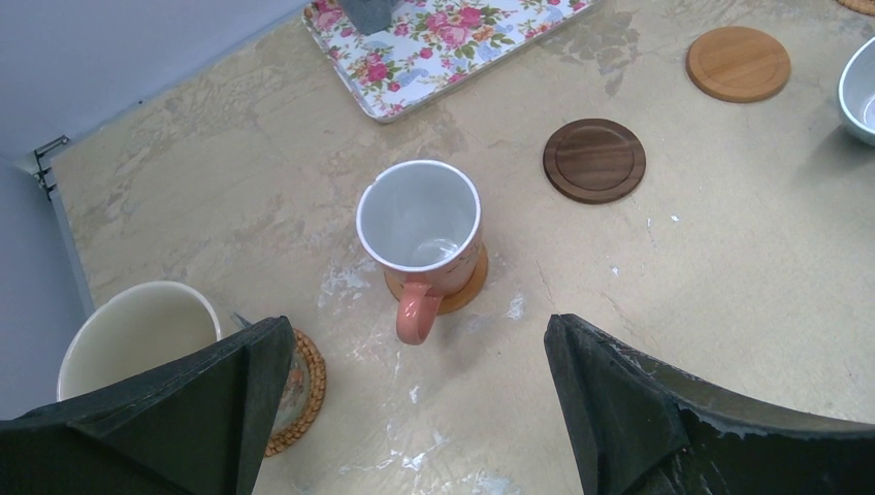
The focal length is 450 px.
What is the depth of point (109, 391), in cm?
8.5
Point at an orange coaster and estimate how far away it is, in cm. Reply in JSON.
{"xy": [454, 301], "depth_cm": 36.6}
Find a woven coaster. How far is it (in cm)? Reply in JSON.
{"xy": [287, 437], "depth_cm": 34.6}
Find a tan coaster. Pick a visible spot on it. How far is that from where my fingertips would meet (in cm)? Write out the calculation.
Where the fingertips would meet: at (420, 326), depth ≈ 14.8 cm
Tan coaster: at (737, 57), depth ≈ 42.2 cm
Ahead = object depth − fingertip depth = 42.2 − 14.8 = 27.4 cm
Right of the fingertips ≈ 29.0 cm
Down from the fingertips ≈ -21.2 cm
Total distance = √(ahead² + right² + down²) = √(27.4² + 29.0² + (-21.2)²) = 45.2 cm
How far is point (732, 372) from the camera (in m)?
0.32
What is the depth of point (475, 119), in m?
0.44
